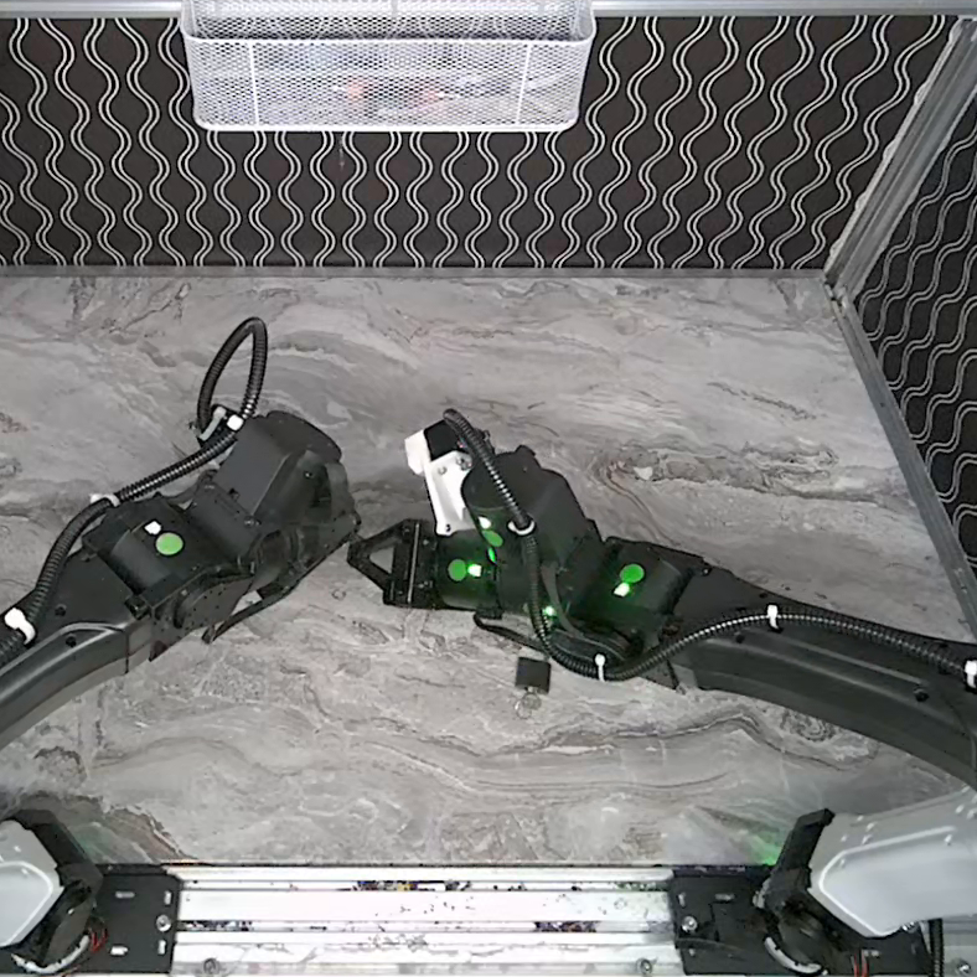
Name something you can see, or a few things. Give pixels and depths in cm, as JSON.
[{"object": "right black padlock", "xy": [533, 685], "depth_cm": 87.5}, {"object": "aluminium base rail", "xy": [234, 926], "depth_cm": 76.9}]
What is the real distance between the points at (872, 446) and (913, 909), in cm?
59.3
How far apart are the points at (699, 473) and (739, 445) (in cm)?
6.4
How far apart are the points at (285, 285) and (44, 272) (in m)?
0.327
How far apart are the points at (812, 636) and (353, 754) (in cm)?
46.3
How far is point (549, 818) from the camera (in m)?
0.811
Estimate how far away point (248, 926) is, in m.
0.769
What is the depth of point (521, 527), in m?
0.589
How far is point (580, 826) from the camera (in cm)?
80.7
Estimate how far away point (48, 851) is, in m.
0.658
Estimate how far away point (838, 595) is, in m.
0.946
